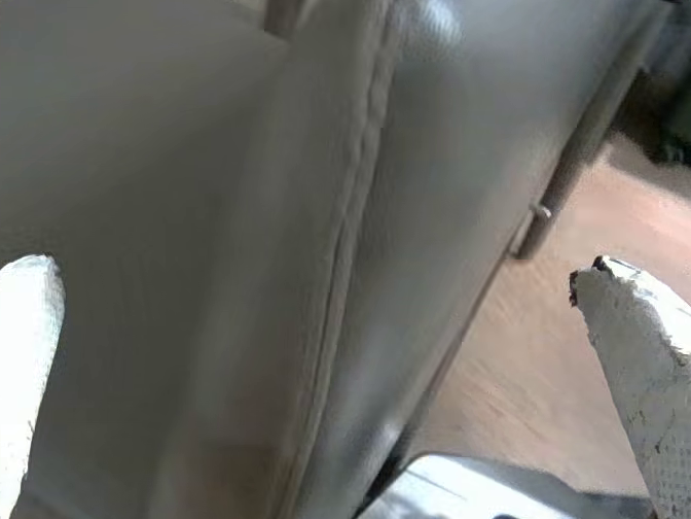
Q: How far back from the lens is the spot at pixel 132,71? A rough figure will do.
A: 50 cm
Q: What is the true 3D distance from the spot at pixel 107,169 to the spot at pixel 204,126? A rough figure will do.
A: 9 cm
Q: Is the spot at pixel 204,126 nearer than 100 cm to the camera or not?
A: yep
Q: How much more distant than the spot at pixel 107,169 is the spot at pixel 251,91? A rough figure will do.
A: 11 cm
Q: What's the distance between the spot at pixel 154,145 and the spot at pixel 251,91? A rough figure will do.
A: 11 cm
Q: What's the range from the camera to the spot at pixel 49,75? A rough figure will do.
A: 48 cm
